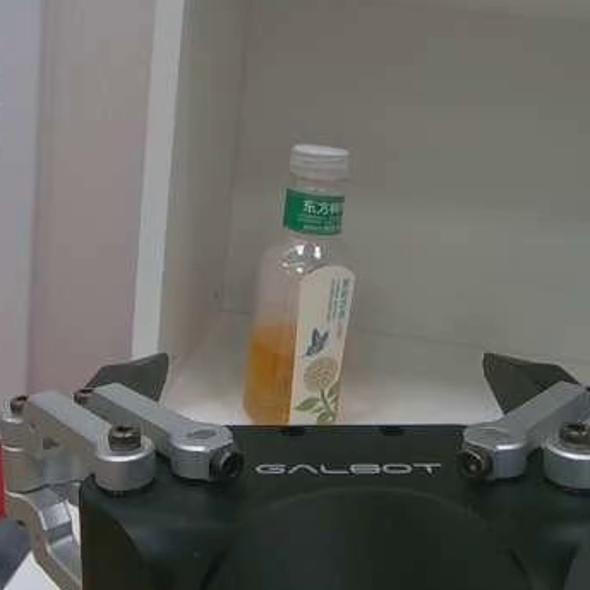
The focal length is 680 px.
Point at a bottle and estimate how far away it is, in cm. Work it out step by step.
Location: (307, 280)
Edges: (258, 280), (351, 292)
Span in pixels = sqrt((351 - 258)**2 + (292 - 280)**2) = 94 px
Real span ~ 6.5 cm
Depth = focal length * real span / span in pixels = 680 * 6.5 / 94 = 47.0 cm
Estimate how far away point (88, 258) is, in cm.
73.2
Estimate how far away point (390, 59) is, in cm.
64.1
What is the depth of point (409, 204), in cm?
66.7
